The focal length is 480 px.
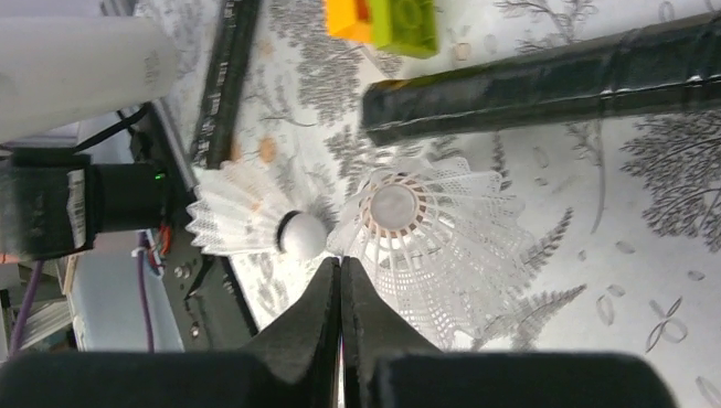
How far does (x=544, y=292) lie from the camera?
18.6cm

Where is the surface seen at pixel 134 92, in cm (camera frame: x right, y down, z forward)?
(-16.2, -8.0, 33.4)

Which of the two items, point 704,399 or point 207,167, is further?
point 207,167

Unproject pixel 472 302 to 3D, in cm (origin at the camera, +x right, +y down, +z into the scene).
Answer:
(4.8, 4.3, 20.9)

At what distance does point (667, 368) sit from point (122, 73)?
341mm

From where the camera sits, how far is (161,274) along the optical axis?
0.47 meters

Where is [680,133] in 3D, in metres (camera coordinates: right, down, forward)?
(0.099, -0.022, 0.151)

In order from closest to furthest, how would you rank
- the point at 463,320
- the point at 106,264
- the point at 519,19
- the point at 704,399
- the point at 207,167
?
the point at 704,399 < the point at 519,19 < the point at 463,320 < the point at 207,167 < the point at 106,264

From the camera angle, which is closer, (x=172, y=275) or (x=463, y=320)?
(x=463, y=320)

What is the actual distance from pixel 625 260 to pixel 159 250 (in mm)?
407

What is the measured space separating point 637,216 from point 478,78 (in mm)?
71

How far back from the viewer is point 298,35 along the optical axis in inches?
11.50

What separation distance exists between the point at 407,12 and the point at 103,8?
53.8cm

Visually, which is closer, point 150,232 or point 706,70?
point 706,70

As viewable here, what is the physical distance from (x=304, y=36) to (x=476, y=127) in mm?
151

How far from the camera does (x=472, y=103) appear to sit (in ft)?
0.57

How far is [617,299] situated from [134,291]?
53.6 centimetres

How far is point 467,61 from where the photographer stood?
8.09 inches

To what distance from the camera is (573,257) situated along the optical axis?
0.18 meters

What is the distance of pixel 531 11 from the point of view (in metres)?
0.18

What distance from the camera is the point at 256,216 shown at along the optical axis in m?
0.32

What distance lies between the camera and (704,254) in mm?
148

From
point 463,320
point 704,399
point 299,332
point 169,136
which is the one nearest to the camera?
point 299,332
